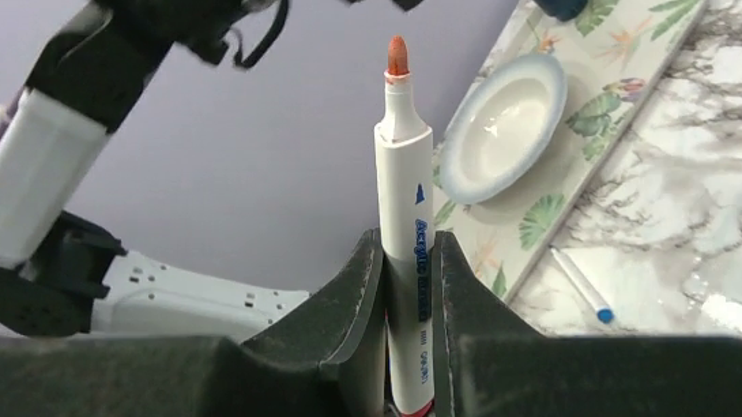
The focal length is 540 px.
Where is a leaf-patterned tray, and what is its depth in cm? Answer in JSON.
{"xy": [617, 48], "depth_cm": 61.2}
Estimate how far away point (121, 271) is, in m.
0.475
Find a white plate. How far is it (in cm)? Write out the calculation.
Location: (503, 127)
Endpoints: (443, 188), (561, 69)
Size in pixels = sqrt((561 - 443)^2 + (188 - 69)^2) = 168 px
Real size: about 20.5 cm
Distance = focal length * real size / size in pixels = 540 * 20.5 / 168 = 65.9 cm
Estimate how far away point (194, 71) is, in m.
0.725
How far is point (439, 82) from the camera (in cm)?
88.4
